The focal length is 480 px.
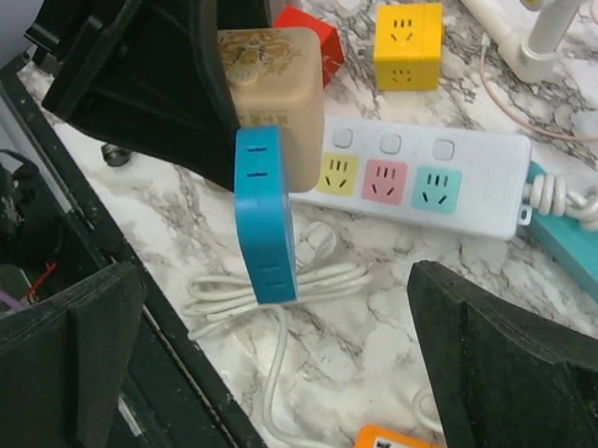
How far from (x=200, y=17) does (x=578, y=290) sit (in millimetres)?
385

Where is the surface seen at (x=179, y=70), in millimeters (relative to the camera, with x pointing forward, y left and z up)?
(167, 42, 54)

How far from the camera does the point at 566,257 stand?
37.6 centimetres

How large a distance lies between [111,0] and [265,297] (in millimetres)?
118

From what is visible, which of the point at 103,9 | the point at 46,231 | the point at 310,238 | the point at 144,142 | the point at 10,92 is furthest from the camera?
the point at 10,92

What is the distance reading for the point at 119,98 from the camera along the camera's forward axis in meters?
0.168

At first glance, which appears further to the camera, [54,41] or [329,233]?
[329,233]

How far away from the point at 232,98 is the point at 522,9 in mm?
410

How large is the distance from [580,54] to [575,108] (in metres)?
0.056

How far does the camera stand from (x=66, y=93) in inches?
6.44

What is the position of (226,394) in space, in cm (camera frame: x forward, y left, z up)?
(45.0, 6.7, -15.8)

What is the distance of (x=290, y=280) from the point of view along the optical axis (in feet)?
0.597

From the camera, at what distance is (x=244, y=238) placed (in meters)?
0.164

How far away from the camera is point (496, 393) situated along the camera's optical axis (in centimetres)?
8.8

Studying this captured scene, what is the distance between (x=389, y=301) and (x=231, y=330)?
0.496ft

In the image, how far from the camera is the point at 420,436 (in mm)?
402

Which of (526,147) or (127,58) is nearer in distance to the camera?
(127,58)

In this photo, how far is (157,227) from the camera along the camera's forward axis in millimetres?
505

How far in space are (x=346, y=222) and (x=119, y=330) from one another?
0.345m

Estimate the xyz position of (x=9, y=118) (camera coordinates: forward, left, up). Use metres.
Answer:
(0.590, 0.363, 0.132)

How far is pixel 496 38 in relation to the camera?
449 millimetres

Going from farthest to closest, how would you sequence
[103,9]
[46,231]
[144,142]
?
1. [46,231]
2. [144,142]
3. [103,9]

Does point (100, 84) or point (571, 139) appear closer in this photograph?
point (100, 84)
